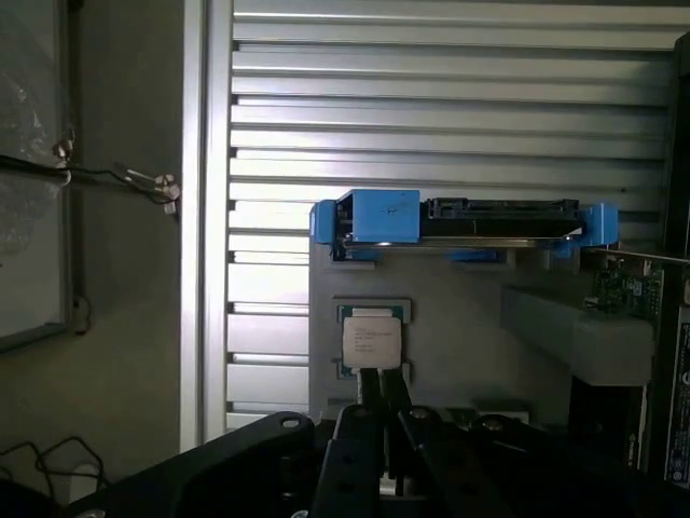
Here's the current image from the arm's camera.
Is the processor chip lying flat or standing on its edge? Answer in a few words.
Lying flat
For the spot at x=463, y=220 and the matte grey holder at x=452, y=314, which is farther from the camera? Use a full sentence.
Measured from the camera, the farther of the spot at x=463, y=220 and the matte grey holder at x=452, y=314 is the matte grey holder.
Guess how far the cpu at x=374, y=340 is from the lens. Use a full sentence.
The distance between the camera and the cpu at x=374, y=340 comes out to 12.0 in.
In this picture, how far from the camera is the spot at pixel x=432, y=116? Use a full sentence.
As far as I can tell, the spot at pixel x=432, y=116 is 12.5 in from the camera.
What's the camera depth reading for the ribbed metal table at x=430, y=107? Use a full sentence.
In this image, the depth of the ribbed metal table at x=430, y=107 is roughly 12.5 in.
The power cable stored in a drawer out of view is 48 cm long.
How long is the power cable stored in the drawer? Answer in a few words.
48 cm
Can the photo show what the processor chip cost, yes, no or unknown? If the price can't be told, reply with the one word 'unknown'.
Unknown
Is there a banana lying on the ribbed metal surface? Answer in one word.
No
